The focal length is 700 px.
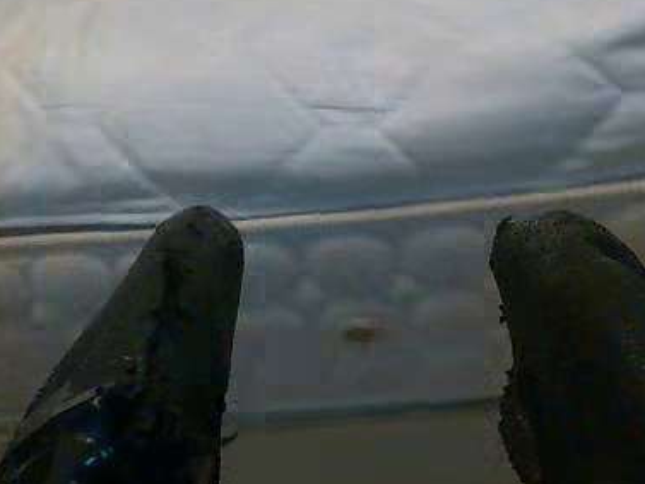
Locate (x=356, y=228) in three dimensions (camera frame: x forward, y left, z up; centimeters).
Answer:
(46.2, -2.3, 1.0)

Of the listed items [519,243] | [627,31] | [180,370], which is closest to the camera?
[180,370]

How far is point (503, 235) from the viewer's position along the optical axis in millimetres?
99

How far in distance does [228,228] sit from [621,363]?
0.181 feet

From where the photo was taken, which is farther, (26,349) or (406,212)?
(26,349)

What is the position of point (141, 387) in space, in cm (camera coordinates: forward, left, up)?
(6.4, 1.6, -1.3)

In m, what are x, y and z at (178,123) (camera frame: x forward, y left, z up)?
(0.452, 0.095, 0.078)

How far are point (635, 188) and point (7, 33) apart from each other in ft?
1.561

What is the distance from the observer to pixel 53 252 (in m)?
0.488

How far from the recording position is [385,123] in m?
0.433

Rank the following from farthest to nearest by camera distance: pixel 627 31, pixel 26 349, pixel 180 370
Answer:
pixel 26 349 > pixel 627 31 > pixel 180 370

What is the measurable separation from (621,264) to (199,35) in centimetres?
45.3

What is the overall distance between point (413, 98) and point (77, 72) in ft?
0.786

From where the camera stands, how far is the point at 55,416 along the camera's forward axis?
0.204 ft

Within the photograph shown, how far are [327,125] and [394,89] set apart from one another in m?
0.048

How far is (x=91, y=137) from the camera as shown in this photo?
0.459 metres

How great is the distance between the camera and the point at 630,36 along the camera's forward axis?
16.31 inches

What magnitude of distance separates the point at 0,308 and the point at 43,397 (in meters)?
0.508

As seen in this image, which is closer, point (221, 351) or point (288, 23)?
point (221, 351)

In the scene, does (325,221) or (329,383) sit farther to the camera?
(329,383)

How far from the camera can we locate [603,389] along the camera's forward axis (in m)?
0.069

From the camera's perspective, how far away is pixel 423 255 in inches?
18.69

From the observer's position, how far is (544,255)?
0.286 ft
